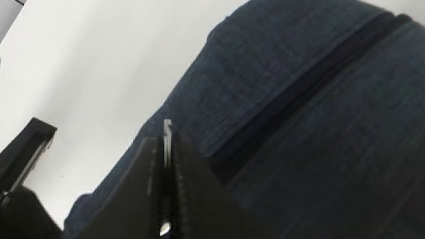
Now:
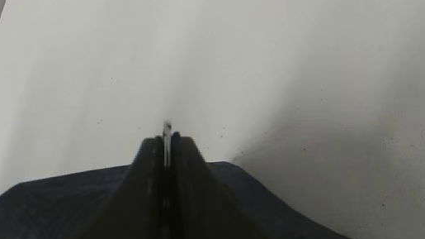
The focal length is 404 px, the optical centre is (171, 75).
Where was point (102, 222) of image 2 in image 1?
on the gripper
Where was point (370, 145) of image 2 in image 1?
out of view
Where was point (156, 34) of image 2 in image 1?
out of view
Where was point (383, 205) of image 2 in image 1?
out of view
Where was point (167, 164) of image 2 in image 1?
on the gripper
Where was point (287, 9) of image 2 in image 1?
out of view
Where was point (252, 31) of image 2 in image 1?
out of view
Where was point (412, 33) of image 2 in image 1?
out of view
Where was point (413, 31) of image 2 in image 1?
out of view
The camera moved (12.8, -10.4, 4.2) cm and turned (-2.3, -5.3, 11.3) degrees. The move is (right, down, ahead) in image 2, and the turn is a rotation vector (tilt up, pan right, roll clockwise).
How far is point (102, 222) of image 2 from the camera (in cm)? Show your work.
In image 1: it moves with the camera, so can't triangulate
Depth ≈ 7.5 cm
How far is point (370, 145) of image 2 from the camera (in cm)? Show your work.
In image 1: out of view, so can't triangulate
Depth ≈ 22.9 cm
